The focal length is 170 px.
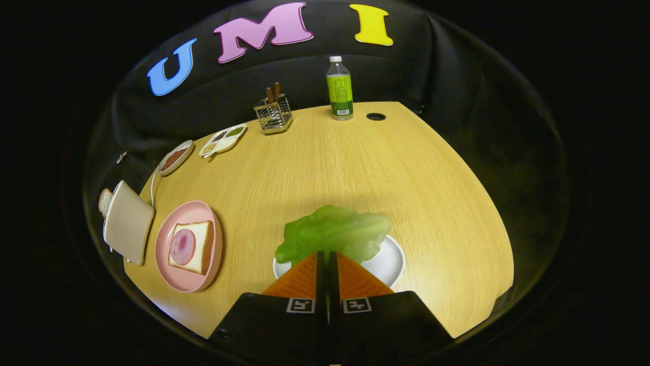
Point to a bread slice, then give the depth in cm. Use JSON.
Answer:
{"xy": [200, 248], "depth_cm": 18.6}

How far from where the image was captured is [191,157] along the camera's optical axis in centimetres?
45.1

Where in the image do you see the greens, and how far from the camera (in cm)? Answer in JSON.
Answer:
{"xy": [332, 234], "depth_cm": 15.5}

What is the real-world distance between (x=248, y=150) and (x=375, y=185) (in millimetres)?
337

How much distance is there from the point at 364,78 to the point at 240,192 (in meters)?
0.658

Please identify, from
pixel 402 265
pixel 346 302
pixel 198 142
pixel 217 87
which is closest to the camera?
pixel 346 302

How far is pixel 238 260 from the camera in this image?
20.0 cm

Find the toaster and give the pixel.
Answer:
(128, 223)

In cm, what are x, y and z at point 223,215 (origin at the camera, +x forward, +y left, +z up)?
(26.0, 19.4, -5.3)

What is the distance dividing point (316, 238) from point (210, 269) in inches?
6.59

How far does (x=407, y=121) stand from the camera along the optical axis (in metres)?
0.419

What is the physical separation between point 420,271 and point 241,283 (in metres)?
0.242

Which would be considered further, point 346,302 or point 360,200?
point 360,200

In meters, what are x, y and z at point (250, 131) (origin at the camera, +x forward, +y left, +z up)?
(0.483, 0.263, 0.224)

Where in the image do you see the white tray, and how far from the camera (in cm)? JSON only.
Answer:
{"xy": [390, 264], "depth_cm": 16.7}

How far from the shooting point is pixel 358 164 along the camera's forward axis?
309 mm

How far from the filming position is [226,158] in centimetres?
38.9

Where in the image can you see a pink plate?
[165,239]

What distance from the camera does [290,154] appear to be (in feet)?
1.164

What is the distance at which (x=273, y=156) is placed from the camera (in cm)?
35.8

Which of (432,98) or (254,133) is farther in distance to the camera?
(432,98)

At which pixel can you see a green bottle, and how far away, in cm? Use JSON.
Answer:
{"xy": [339, 89], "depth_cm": 35.3}

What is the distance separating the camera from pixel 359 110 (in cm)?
48.9
